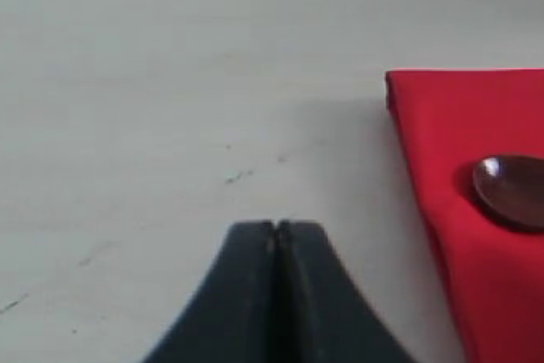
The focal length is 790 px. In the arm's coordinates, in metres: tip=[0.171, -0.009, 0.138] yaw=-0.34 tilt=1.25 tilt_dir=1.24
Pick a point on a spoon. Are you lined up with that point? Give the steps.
Spoon: pixel (531, 192)
Where the gripper would land if it went straight down: below the image
Offset right in the image ~ 0.108 m
Offset up in the image ~ 0.165 m
Image right, in the arm's axes = (cos(yaw), sin(yaw)) = (cos(-0.34), sin(-0.34)) = (0.943, -0.333)
Image up, in the arm's axes = (-sin(yaw), cos(yaw)) = (0.333, 0.943)
Move = offset right * image right + offset up * image up = 0.108 * (0.943, -0.333) + 0.165 * (0.333, 0.943) = (0.157, 0.120) m
New position = tip + move = (0.171, -0.009) + (0.157, 0.120) = (0.328, 0.111) m
Distance to move = sqrt(0.157**2 + 0.120**2) = 0.198 m
Lined up (within 0.02 m)? 0.198 >= 0.02, so no
